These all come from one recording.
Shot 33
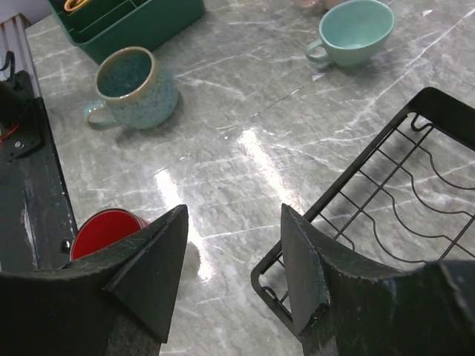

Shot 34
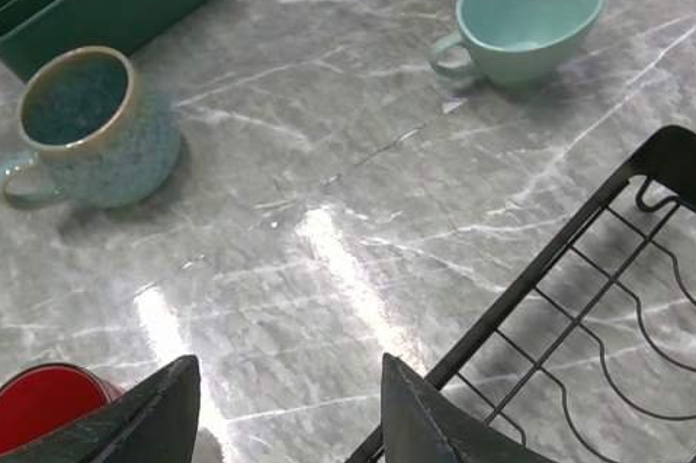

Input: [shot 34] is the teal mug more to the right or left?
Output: Right.
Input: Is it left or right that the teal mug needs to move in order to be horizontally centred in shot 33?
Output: Left.
